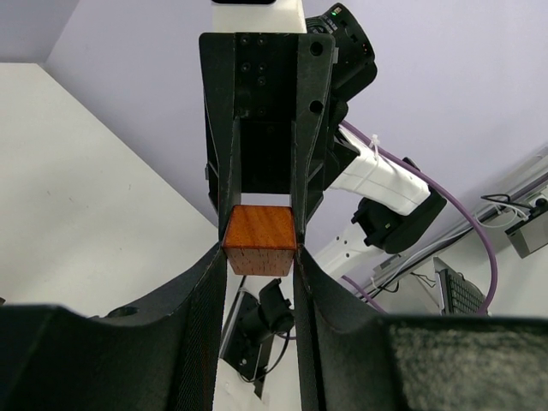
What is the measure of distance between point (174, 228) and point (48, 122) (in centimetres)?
34.6

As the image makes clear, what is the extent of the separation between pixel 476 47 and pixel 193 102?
2.048 ft

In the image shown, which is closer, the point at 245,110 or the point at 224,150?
the point at 224,150

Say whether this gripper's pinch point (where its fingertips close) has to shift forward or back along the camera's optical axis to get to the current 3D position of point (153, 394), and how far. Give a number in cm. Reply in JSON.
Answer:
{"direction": "back", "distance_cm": 11.6}

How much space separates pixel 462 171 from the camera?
77.9 cm

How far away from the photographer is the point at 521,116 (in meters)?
0.72

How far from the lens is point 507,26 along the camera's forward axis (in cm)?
65.8

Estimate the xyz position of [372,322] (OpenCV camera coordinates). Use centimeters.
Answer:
(1.0, 1.1, 3.3)

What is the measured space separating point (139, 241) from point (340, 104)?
20.34 inches

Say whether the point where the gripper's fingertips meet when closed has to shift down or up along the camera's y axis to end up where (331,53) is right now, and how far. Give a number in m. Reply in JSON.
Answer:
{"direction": "up", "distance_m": 0.105}

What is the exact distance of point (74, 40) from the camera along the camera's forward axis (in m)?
0.78

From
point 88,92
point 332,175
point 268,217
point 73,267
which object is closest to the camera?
point 268,217

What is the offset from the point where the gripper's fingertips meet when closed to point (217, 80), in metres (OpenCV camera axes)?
(-0.026, -0.090, 0.040)

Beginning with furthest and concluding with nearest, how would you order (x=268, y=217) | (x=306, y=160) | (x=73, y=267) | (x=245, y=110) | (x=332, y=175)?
1. (x=73, y=267)
2. (x=332, y=175)
3. (x=245, y=110)
4. (x=306, y=160)
5. (x=268, y=217)

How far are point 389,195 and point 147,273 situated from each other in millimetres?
454

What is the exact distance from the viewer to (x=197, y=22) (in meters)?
0.74

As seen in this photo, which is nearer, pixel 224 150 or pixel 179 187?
pixel 224 150

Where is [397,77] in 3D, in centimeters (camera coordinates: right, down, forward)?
(26.9, -28.1, 71.8)

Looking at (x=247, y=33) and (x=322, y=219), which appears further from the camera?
(x=322, y=219)

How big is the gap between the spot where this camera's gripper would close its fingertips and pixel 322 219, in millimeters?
757

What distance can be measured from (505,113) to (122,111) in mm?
888

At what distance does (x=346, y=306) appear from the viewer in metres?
0.08

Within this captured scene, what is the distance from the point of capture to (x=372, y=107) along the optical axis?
74.8 centimetres

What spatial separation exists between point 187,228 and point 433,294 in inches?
27.24

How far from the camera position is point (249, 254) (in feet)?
0.41

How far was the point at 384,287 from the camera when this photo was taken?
93.2 cm

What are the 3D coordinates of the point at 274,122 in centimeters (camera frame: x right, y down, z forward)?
(0.1, -5.3, 21.1)
